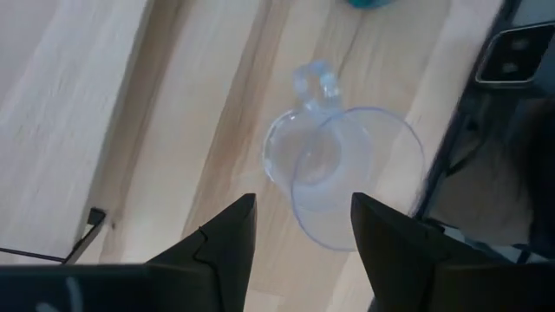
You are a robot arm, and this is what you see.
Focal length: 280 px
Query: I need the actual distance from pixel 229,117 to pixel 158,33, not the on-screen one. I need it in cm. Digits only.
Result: 6.9
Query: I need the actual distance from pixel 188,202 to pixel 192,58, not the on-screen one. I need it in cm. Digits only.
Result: 10.1
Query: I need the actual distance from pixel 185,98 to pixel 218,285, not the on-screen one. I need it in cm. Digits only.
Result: 15.5
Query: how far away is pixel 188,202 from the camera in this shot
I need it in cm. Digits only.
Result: 20.5
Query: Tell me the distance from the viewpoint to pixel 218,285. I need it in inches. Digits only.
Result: 2.4
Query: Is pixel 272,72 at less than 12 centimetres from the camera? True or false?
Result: False.
